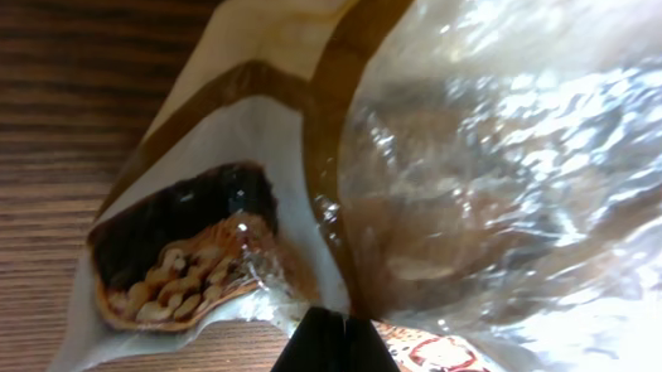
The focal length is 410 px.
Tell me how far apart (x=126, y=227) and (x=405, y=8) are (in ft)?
0.226

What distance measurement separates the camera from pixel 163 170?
0.079 metres

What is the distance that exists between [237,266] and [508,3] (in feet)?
0.250

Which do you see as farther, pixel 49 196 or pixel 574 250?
pixel 574 250

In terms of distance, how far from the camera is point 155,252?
0.088 m

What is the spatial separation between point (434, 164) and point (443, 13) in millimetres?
29

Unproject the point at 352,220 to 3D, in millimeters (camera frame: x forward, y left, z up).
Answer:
(90, -5, -7)

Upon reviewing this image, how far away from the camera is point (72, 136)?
7.0cm

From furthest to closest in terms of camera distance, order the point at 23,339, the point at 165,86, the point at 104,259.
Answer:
the point at 23,339
the point at 104,259
the point at 165,86

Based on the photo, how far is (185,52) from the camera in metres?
0.066

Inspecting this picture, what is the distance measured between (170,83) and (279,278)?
1.89 inches

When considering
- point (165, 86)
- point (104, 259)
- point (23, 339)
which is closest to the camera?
point (165, 86)

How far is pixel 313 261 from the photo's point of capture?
0.299 ft

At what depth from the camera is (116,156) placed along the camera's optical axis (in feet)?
0.245

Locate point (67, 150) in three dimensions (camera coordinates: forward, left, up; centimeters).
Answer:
(7.2, 4.6, 0.6)

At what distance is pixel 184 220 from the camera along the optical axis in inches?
3.38

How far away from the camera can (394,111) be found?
0.079m

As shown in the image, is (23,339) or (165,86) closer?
(165,86)

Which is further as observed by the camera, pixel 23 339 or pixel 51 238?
pixel 23 339

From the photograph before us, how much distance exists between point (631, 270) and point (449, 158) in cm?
6.4

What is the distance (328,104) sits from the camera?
0.258 feet

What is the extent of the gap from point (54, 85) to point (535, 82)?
0.274 ft

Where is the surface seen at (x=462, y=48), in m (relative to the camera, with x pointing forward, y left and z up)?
(0.075, -0.024, 0.025)
